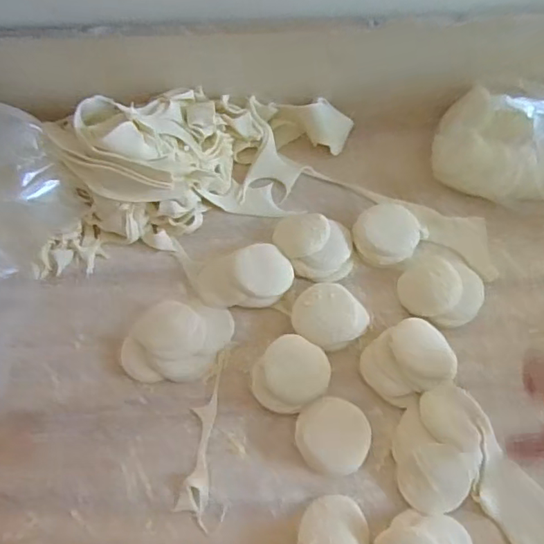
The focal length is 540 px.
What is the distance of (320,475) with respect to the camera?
0.481 metres

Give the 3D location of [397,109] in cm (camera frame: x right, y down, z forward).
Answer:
(14.1, -18.4, 61.5)

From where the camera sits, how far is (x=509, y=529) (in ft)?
1.561

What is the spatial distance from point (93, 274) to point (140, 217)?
0.076 m

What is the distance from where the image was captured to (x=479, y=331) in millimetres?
539

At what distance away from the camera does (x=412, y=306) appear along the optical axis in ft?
1.782

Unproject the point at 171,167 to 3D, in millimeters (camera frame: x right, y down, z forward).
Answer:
(-102, -106, 538)

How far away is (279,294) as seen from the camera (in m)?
0.543

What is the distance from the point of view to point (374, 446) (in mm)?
497

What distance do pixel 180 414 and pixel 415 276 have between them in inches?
10.30

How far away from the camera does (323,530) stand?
446mm

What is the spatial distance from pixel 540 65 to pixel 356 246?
27.1 cm

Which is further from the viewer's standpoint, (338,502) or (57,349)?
(57,349)

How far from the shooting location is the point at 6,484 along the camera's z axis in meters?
0.477

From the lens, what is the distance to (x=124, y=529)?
1.523 ft

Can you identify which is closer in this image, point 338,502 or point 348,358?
point 338,502

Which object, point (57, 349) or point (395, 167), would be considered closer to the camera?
point (57, 349)

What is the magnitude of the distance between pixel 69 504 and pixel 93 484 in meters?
0.025

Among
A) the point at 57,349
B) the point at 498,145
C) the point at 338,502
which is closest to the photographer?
the point at 338,502

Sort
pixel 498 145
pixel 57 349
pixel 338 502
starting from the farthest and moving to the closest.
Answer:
pixel 498 145, pixel 57 349, pixel 338 502

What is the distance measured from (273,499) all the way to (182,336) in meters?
0.166

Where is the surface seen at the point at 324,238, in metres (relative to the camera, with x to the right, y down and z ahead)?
(0.052, -0.034, 0.545)

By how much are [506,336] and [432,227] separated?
0.128 meters
